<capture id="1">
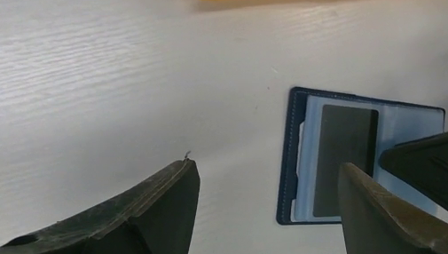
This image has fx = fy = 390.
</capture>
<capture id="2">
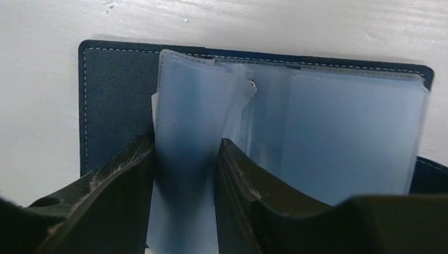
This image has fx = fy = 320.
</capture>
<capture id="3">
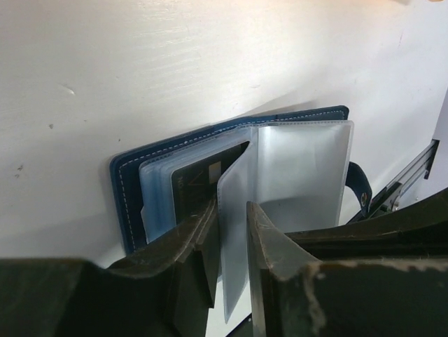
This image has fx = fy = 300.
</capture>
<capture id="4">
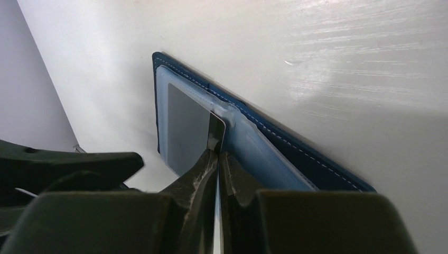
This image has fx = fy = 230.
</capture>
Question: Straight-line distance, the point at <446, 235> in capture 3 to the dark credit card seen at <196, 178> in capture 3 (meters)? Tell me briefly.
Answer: I'd say 0.131m.

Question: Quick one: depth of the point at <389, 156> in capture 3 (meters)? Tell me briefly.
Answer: Its depth is about 0.410m.

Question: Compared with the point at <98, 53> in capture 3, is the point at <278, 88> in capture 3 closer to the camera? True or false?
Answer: False

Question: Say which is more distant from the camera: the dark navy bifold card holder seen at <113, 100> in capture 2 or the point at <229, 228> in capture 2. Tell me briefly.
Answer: The dark navy bifold card holder seen at <113, 100> in capture 2 is more distant.

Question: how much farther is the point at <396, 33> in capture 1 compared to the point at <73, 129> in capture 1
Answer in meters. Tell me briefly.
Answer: 0.068m behind.

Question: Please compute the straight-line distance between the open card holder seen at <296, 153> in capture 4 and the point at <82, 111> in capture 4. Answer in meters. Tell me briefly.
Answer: About 0.420m.

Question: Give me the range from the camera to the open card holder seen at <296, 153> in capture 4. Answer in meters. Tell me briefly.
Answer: It's about 0.110m away.

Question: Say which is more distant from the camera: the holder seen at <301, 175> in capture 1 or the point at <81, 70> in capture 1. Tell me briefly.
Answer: The holder seen at <301, 175> in capture 1 is more distant.

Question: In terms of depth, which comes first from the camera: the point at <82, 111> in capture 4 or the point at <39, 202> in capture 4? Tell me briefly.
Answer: The point at <39, 202> in capture 4, I think.

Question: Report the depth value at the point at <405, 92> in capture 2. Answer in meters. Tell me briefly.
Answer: Around 0.149m.

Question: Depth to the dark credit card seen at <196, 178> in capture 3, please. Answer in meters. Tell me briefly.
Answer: That's 0.146m.

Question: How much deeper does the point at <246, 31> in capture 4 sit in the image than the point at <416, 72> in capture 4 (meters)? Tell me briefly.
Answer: It's 0.038m deeper.

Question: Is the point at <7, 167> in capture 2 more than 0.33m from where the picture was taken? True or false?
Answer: False

